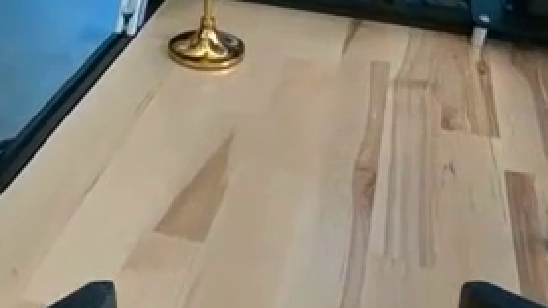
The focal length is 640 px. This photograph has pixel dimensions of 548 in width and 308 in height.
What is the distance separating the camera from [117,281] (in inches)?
13.46

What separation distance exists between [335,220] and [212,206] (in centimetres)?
7.7

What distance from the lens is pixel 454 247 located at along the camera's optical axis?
390 mm

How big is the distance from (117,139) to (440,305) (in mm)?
244

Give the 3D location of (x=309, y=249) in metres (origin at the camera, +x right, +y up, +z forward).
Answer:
(0.020, -0.057, 0.376)

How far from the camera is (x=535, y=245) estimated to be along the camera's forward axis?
399 mm

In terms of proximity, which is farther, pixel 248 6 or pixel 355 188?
pixel 248 6

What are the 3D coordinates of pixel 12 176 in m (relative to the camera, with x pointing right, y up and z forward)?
(-0.170, -0.015, 0.406)

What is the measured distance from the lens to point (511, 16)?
2.074 feet

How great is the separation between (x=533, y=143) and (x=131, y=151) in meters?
0.298

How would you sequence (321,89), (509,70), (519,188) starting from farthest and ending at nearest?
(509,70) → (321,89) → (519,188)

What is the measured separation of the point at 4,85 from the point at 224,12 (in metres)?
1.728

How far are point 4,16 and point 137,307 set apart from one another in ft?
8.301

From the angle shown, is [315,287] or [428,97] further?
[428,97]

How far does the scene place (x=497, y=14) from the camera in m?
0.631

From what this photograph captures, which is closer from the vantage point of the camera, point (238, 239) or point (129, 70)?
point (238, 239)

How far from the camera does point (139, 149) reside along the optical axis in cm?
44.2

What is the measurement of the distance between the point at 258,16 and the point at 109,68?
0.567ft

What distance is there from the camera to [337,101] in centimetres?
51.7

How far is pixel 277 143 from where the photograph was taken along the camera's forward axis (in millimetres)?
464

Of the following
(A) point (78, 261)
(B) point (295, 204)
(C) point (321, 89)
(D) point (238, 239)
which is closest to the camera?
(A) point (78, 261)

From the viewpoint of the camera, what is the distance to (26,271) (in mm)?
342

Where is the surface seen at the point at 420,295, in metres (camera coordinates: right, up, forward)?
(0.081, -0.079, 0.355)
